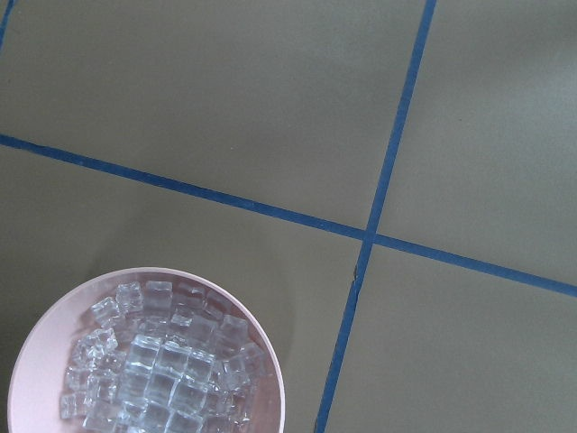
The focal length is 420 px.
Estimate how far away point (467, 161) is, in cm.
41.1
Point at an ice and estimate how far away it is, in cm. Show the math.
Position in the image: (129, 293)
Edges: (116, 300), (143, 296)
Apparent size = sqrt((143 - 116)**2 + (300 - 296)**2) = 27 px
True size ~ 2.2 cm
Distance = focal length * true size / apparent size = 420 * 2.2 / 27 = 34.2 cm
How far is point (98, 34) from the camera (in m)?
0.413
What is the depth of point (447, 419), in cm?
40.0
